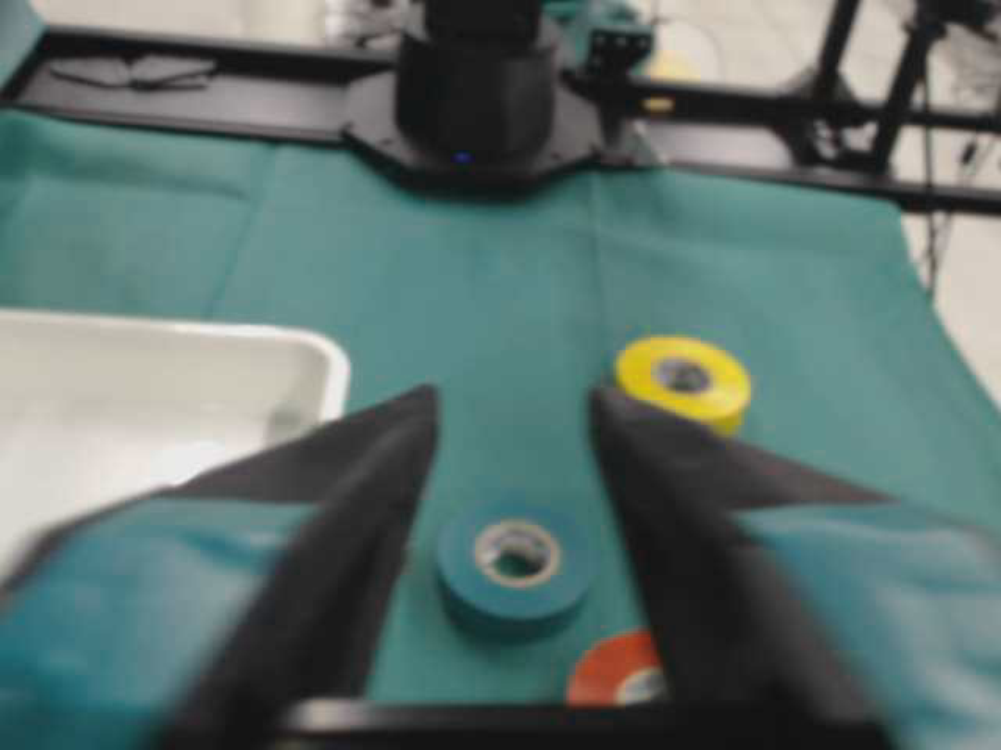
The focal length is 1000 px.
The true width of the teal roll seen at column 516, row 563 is 7 centimeters.
